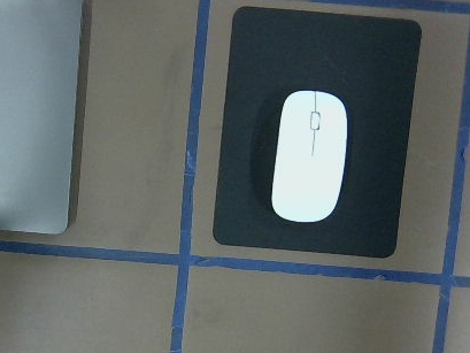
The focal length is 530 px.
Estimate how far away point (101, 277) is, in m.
0.48
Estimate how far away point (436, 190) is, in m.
0.48
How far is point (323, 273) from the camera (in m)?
0.48
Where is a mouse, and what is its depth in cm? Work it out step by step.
Pixel: (313, 120)
Edges: (302, 223), (318, 91)
Size in pixels = √((318 - 302)² + (223 - 91)²) = 133 px
Actual size ≈ 11.3 cm
Distance from the camera = focal length × actual size / size in pixels = 530 × 11.3 / 133 = 45.0 cm
